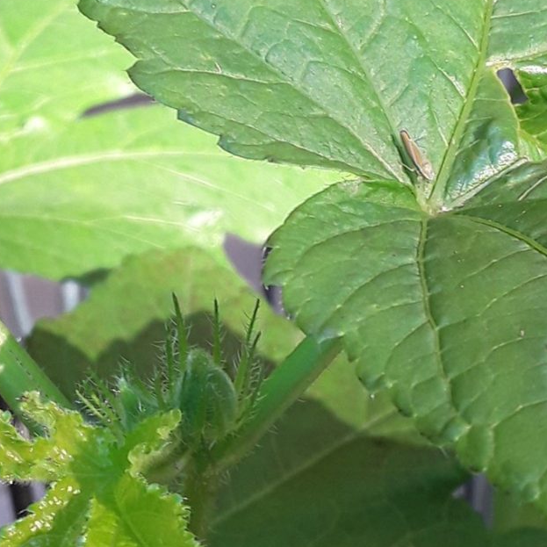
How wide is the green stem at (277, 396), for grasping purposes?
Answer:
0.6 cm
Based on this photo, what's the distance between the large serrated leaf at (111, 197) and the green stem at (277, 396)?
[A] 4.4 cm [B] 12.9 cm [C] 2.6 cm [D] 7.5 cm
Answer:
B
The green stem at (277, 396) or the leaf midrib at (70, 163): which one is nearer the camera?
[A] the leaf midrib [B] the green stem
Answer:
B
